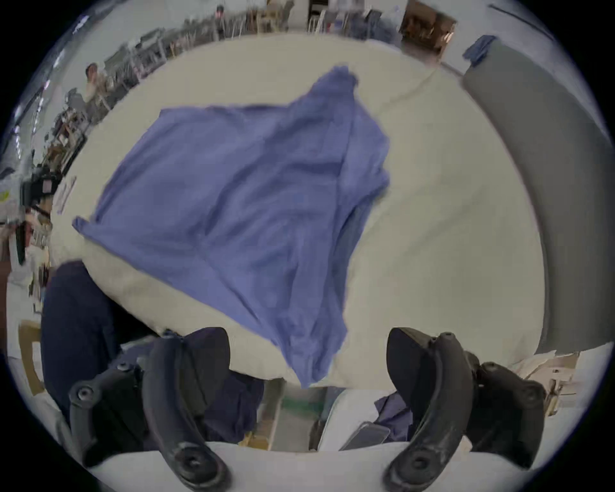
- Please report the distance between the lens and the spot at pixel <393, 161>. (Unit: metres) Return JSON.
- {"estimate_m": 0.274}
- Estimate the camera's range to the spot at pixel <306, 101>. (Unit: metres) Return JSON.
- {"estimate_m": 0.296}
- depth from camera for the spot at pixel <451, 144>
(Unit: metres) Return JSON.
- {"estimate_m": 0.289}
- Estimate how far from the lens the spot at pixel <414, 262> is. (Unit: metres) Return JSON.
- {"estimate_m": 0.259}
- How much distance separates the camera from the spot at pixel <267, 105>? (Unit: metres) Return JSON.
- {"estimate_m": 0.287}
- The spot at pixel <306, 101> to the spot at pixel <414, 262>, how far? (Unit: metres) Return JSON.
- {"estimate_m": 0.367}
